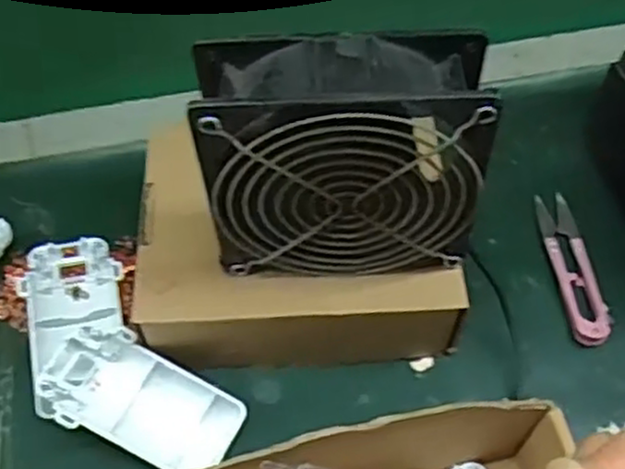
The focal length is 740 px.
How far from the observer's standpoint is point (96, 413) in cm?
36.1

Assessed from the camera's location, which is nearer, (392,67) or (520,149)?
(392,67)

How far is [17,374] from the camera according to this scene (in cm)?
39.2

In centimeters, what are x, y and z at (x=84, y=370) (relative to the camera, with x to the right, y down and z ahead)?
(-11.4, 6.8, 37.7)

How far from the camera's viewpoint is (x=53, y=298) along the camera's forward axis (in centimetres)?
40.1

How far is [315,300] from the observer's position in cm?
38.0

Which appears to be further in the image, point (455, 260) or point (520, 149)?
point (520, 149)

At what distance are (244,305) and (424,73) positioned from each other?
15.1 cm

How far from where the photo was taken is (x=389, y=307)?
1.235 feet

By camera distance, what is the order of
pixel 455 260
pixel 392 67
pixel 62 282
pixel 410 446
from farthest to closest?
pixel 62 282 → pixel 455 260 → pixel 410 446 → pixel 392 67

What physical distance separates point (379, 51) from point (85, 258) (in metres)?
0.21

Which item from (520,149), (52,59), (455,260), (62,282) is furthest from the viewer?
(52,59)

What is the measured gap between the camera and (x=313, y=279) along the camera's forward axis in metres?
0.38

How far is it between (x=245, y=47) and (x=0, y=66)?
63.5cm

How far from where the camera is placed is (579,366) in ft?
1.30

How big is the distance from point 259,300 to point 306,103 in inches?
5.22

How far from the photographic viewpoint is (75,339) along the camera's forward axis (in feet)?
1.22

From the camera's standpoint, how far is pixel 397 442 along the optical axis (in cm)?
31.9

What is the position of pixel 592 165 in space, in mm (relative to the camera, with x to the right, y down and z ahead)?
(181, -45, 474)

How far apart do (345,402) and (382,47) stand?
18.6cm

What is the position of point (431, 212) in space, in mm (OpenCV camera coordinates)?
(53, -10, 329)

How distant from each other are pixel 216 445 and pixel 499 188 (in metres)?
0.24
